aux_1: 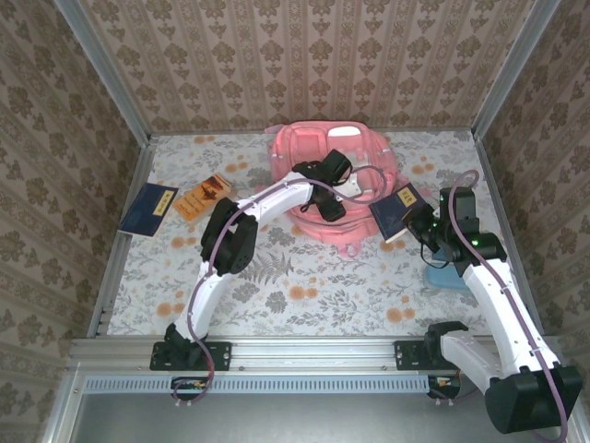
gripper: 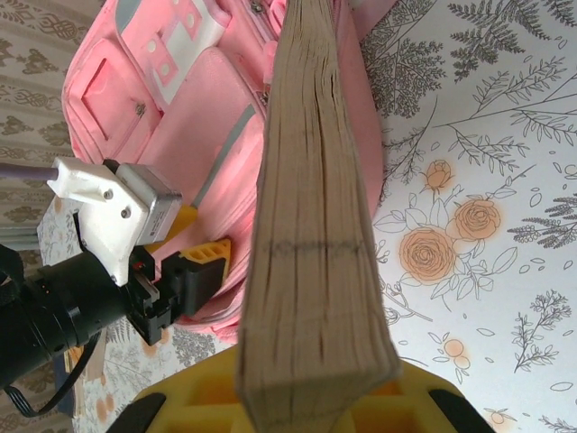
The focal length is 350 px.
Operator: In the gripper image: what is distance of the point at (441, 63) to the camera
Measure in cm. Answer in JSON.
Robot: {"estimate_cm": 24.2}
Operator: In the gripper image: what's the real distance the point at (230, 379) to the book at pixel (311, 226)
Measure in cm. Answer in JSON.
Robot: {"estimate_cm": 3.5}
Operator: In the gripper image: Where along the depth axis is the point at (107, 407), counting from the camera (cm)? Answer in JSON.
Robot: {"estimate_cm": 57.0}
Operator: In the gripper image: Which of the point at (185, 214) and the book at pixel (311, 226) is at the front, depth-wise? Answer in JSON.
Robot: {"estimate": "book at pixel (311, 226)"}
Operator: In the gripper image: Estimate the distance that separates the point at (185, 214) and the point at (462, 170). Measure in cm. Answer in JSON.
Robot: {"estimate_cm": 22.1}
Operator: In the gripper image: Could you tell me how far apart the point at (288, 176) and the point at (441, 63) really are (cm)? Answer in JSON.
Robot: {"estimate_cm": 22.7}
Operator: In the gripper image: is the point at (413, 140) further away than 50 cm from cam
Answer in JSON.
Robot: {"estimate": false}
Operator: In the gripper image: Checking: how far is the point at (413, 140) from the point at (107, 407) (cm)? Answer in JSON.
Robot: {"estimate_cm": 62.1}
